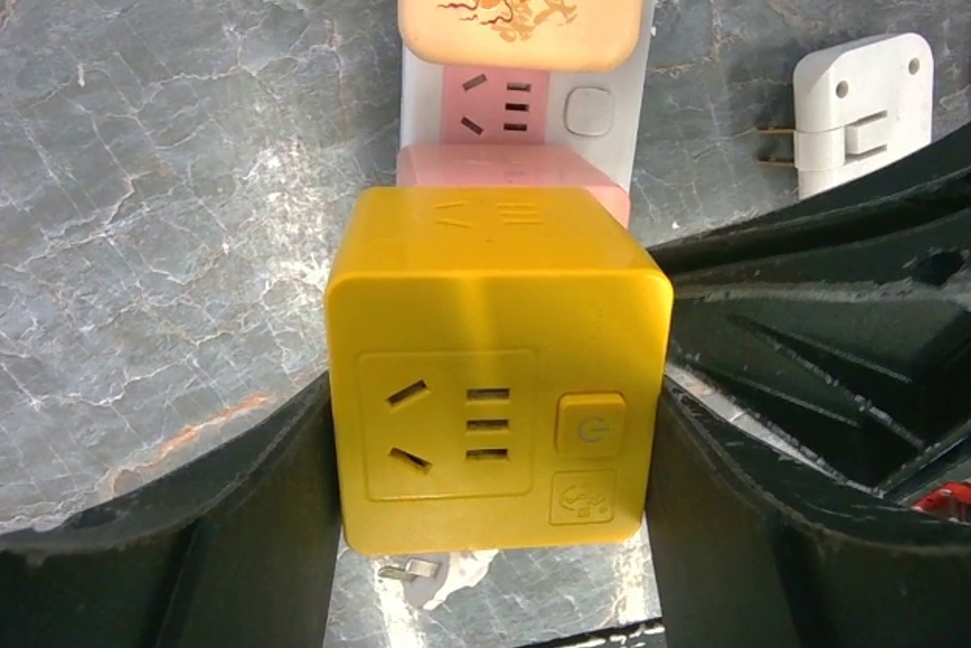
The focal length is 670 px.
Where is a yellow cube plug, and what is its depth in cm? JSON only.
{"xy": [501, 296], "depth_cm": 11.1}
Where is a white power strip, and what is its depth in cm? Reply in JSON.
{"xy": [592, 125], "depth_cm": 22.0}
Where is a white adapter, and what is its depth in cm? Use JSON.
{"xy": [863, 83], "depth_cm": 23.5}
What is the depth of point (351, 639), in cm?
32.5
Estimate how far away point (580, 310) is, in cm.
11.3
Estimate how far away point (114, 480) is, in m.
0.277
